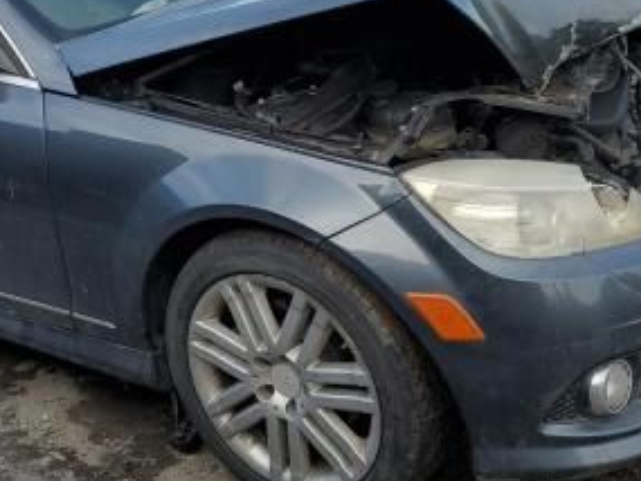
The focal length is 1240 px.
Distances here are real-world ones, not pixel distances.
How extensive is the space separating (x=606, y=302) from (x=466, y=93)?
0.57 metres

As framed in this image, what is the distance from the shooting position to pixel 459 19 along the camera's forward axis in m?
2.77

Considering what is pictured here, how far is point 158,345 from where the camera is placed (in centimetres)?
318

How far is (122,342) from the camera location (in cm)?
323

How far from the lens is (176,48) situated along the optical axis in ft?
9.67

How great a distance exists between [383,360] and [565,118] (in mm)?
686

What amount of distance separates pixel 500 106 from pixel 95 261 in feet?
3.56

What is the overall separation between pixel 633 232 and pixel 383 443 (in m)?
0.70

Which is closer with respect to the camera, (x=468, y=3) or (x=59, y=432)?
(x=468, y=3)

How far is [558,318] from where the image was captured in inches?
100

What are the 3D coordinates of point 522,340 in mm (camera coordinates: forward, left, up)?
(2567, -408, -201)

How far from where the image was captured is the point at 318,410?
285cm

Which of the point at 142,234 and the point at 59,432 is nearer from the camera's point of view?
the point at 142,234

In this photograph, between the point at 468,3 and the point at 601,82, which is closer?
the point at 468,3

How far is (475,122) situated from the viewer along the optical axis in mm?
2916

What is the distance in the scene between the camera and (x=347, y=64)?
3179mm

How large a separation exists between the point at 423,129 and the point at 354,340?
0.48 meters

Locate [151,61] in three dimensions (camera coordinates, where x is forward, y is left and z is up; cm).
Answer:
(304, 42, 44)

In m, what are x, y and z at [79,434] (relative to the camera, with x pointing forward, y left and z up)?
(3.52, 0.68, -0.55)

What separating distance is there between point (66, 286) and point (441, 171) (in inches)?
45.5

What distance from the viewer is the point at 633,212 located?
2.71 m
